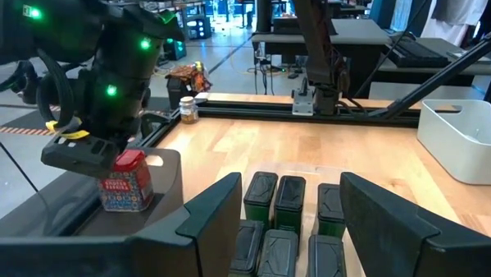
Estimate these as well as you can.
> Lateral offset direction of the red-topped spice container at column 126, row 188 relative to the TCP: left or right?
left
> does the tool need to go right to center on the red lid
nope
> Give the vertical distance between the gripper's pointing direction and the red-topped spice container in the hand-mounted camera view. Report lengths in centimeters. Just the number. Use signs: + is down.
13.5
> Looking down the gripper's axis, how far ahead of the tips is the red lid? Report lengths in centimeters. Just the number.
24.9
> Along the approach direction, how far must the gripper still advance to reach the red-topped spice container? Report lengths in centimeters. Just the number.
23.2
